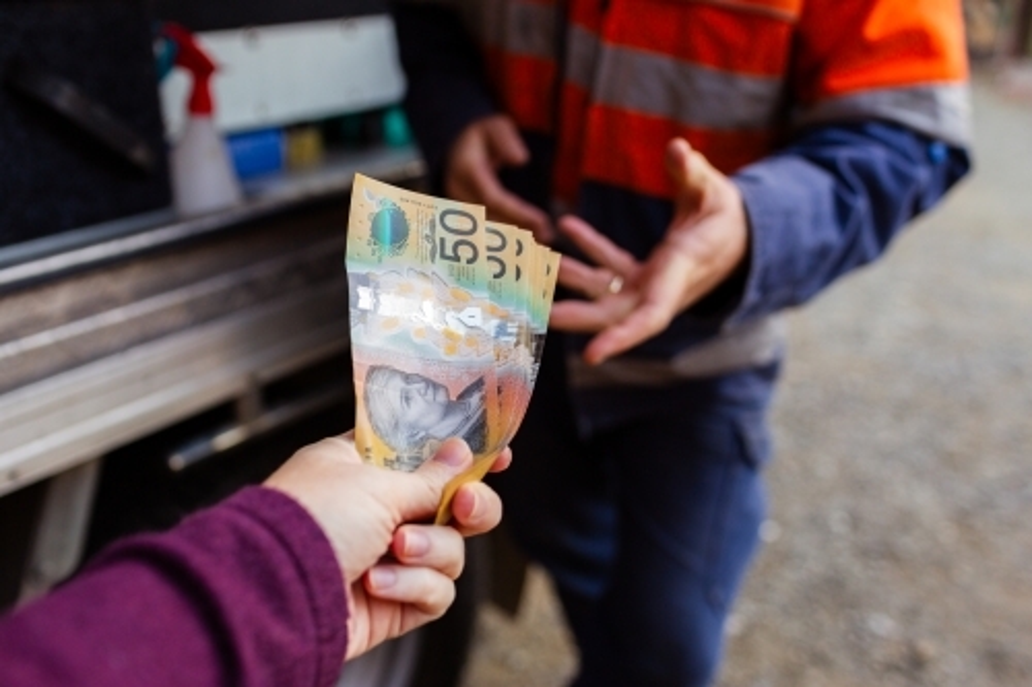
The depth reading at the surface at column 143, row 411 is 1.90 meters.
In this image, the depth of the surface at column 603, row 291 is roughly 1.85 meters.
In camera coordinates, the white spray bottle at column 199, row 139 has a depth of 2.11 meters.
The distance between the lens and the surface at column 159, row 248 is 1.94 meters.
